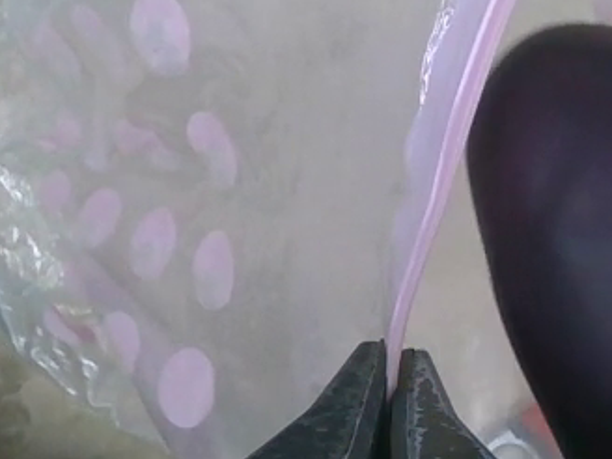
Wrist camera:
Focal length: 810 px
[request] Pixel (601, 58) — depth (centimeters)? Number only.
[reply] 12.7
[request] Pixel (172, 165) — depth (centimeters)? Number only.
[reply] 37.6
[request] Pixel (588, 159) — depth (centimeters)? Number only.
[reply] 11.8
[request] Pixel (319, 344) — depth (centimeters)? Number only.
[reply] 36.1
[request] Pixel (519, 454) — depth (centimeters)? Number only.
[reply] 34.7
